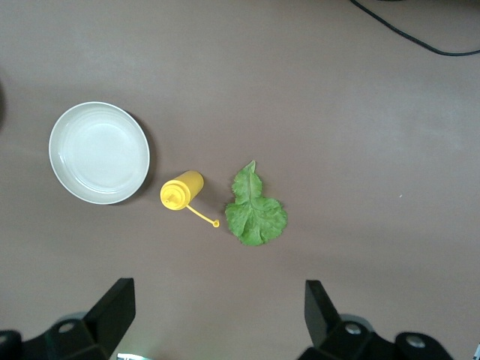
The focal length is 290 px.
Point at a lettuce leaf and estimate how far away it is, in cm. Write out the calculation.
Location: (256, 217)
Edges: (234, 182), (269, 239)
Span in pixels = sqrt((269 - 234)^2 + (239 - 182)^2) = 67 px
Physical span ≈ 13.9 cm
Distance from the camera = focal length * physical span / span in pixels = 290 * 13.9 / 67 = 60.2 cm
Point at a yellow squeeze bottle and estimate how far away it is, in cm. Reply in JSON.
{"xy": [178, 191], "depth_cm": 43.6}
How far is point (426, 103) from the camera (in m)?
0.546
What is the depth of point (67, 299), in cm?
64.0
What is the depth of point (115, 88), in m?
0.560
